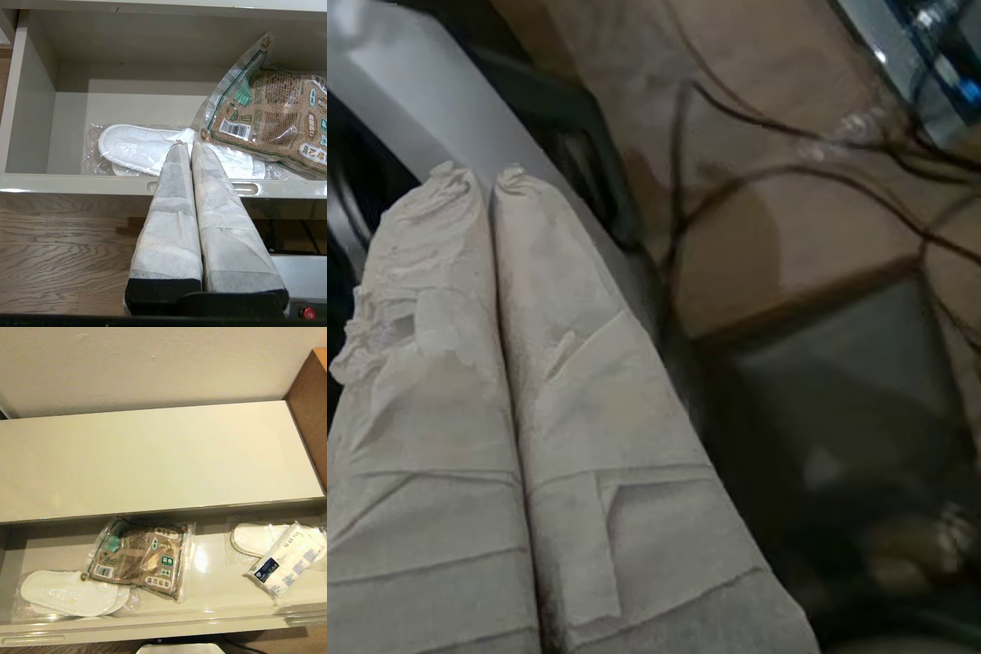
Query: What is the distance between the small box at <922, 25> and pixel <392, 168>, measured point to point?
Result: 51.6 centimetres
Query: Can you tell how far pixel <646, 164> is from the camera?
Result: 102.5 centimetres
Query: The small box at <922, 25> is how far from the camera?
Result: 95.2 centimetres
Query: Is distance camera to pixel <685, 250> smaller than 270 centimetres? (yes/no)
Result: yes
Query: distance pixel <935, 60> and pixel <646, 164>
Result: 27.7 centimetres
